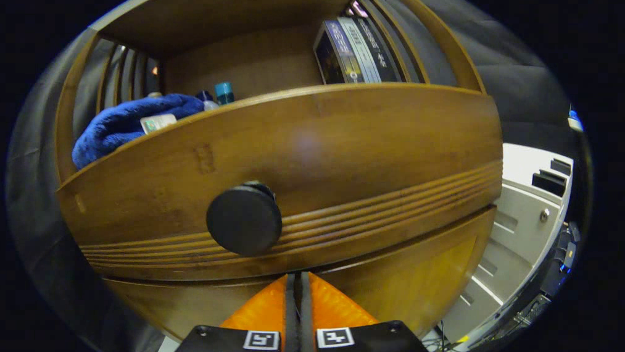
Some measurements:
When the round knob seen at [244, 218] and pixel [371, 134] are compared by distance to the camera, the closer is the round knob seen at [244, 218].
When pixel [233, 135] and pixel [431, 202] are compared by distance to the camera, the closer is pixel [233, 135].
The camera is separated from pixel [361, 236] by 14.7 cm.
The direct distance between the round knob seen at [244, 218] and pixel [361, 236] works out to 9.5 cm.
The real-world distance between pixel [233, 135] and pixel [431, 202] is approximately 16.4 cm.
